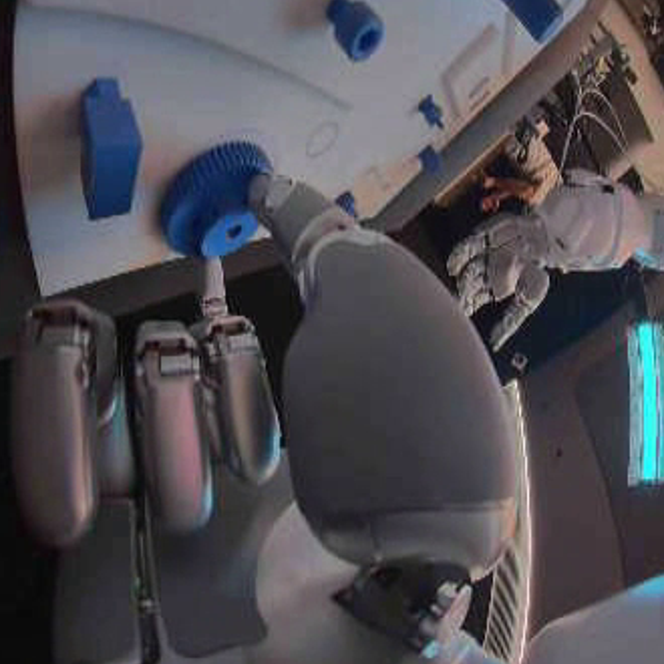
Operator: What's the range from the camera to pixel [208, 129]?
Robot: Approx. 8.6 centimetres.
Operator: Relative to the camera, is pixel [212, 65] farther off than the blue block near [111, 145]? True or false?
Robot: True.
Operator: I need to know which is nearer the camera, pixel [310, 37] or pixel [119, 282].
Robot: Pixel [310, 37].
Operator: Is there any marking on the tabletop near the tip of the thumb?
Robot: Yes, there's a faint oval outline on the surface.
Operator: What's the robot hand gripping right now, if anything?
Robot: a blue gear
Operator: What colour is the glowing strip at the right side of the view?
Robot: It's bright cyan.
Operator: Need to know the nearer one: pixel [288, 59] or pixel [274, 113].
Robot: Pixel [288, 59].
